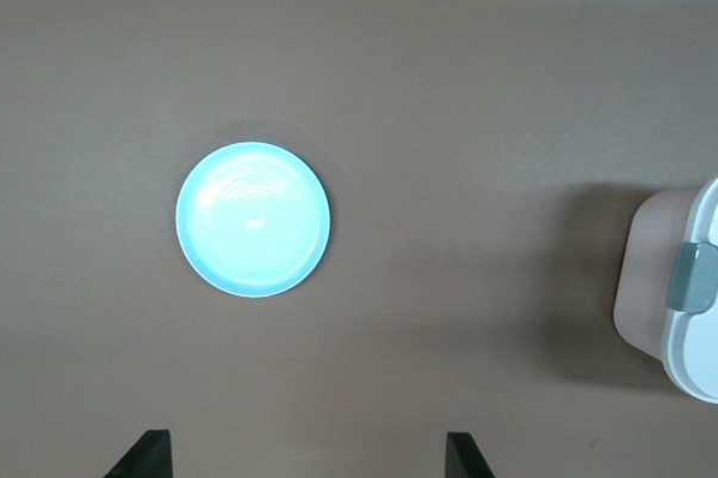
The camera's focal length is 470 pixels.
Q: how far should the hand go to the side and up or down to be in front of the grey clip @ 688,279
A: 13.2 inches to the right and 1.7 inches up, then it's aligned.
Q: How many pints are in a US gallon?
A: Eight pints
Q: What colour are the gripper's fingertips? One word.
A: Black
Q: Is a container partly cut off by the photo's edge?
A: Yes, a container is cut off at the right edge.
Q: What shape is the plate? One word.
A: Round
